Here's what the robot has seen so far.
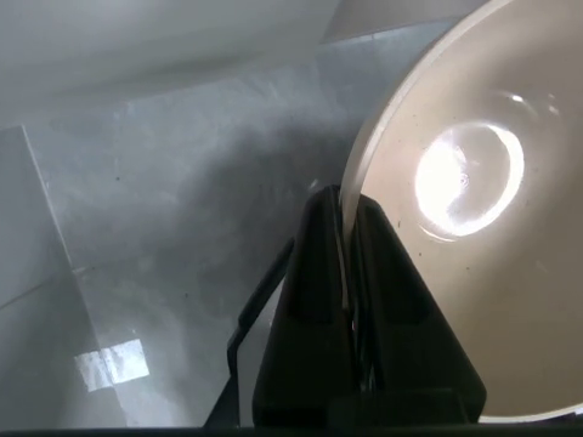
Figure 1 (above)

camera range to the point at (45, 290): 583 mm
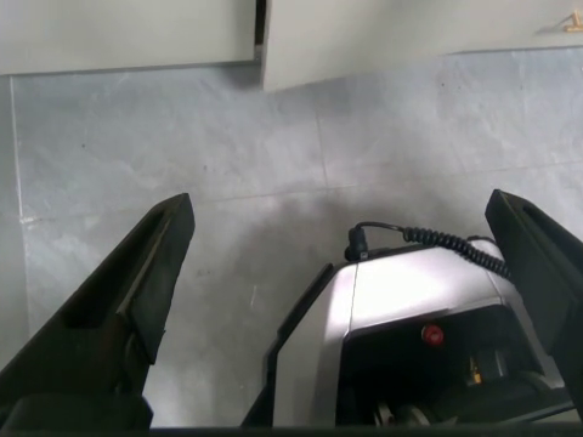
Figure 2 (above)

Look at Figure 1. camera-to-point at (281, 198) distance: 664 mm
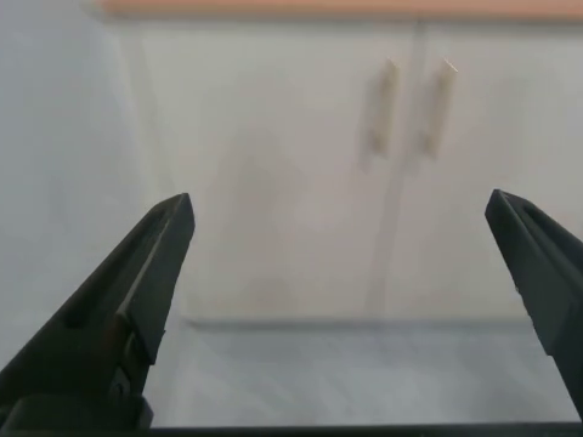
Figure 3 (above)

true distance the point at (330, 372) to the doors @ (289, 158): 563 mm
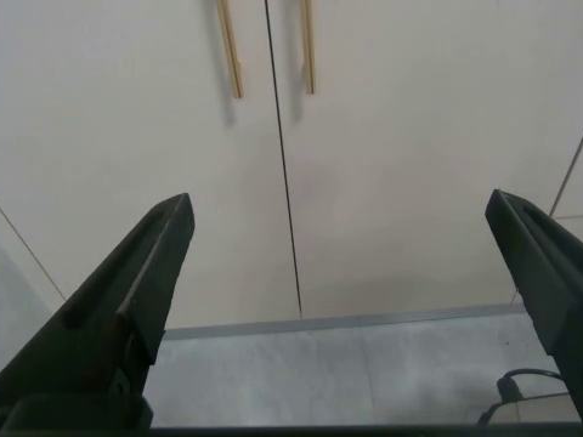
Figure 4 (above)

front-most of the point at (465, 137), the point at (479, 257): the point at (465, 137)
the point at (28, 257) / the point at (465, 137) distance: 665 mm
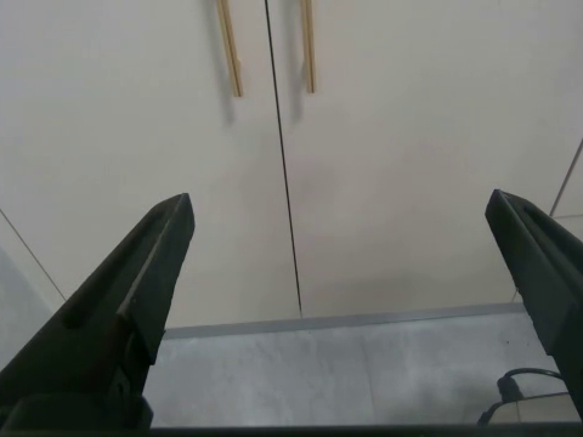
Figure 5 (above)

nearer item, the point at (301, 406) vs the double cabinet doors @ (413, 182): the double cabinet doors @ (413, 182)
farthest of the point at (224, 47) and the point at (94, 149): the point at (94, 149)
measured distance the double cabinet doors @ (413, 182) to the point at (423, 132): 79 mm
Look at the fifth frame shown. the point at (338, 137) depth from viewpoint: 512 mm
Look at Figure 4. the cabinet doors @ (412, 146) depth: 523 mm
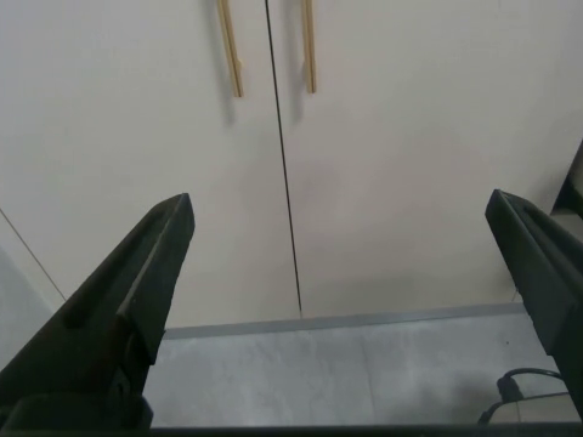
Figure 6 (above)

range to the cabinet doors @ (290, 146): 518 mm
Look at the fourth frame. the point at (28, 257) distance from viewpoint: 628 mm
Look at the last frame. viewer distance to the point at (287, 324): 854 mm
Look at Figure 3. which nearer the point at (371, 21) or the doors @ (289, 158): the point at (371, 21)
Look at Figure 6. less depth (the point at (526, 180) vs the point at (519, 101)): the point at (519, 101)
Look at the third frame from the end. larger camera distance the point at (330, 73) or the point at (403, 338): the point at (403, 338)
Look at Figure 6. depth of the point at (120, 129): 496 mm
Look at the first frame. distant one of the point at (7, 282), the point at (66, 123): the point at (66, 123)
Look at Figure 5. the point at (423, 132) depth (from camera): 510 mm
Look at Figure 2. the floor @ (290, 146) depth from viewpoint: 805 mm
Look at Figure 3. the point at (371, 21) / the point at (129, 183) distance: 440 mm
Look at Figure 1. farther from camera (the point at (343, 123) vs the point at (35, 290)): the point at (343, 123)
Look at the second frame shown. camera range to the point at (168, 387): 722 mm
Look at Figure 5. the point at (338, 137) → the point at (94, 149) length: 309 mm
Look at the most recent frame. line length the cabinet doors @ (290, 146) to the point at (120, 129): 208 mm
